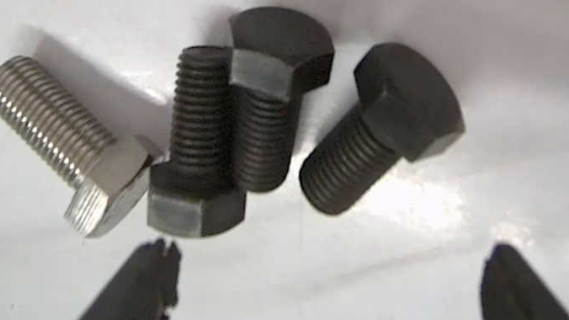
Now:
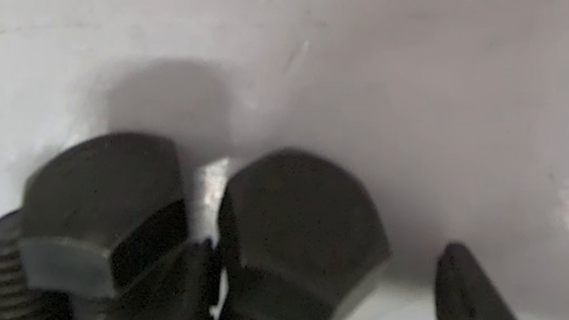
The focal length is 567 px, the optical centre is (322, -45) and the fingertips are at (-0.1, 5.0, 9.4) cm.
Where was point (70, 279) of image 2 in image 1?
[260, 82]
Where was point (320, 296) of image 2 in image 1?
[425, 134]
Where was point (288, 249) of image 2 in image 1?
[406, 96]
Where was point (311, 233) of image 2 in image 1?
[428, 94]
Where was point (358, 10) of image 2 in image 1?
out of view
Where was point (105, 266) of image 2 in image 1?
[287, 78]
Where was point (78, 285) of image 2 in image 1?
[265, 87]
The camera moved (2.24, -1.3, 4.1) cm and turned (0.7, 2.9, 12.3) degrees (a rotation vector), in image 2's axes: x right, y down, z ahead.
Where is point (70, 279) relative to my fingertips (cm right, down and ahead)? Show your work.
In image 1: (260, 82)
Lens distortion: small
With the camera's turn undone = (260, 82) rotated by (-0.7, -2.9, -12.3) degrees = (260, 103)
Parallax in x = 260 - 70 = 190 px
Pixels from centre = 260 - 322 = -62 px
Depth = (focal length * move right - pixels from centre * move ahead) / parallax = (567 * 2.24 - (-62) * 4.1) / 190 = (1270.08 - (-254.2)) / 190 = 1524.28 / 190 = 8.0 cm
Right of the camera ~ -3.6 cm
Down from the camera ~ 4.3 cm
From the fingertips = (right, down, depth) - fingertips = (-3.6, 4.3, 8.0) - (-0.1, 5.0, 9.4) = (-3.5, -0.7, -1.4) cm
Is that point where the fingertips would close? maybe
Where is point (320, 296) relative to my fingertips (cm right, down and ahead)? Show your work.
In image 1: (425, 134)
Lens distortion: small
With the camera's turn undone = (425, 134) rotated by (-0.7, -2.9, -12.3) degrees = (432, 117)
Parallax in y = 117 - 296 = -179 px
Pixels from centre = 117 - (-45) = 162 px
Depth = (focal length * move down - pixels from centre * move ahead) / parallax = (567 * (-1.3) - 162 * 4.1) / (-179) = (-737.1 - 664.2) / (-179) = -1401.3 / (-179) = 7.8 cm
Right of the camera ~ 0.0 cm
Down from the camera ~ 4.4 cm
From the fingertips = (right, down, depth) - fingertips = (0.0, 4.4, 7.8) - (-0.1, 5.0, 9.4) = (0.1, -0.6, -1.6) cm
Is that point where the fingertips would close? maybe
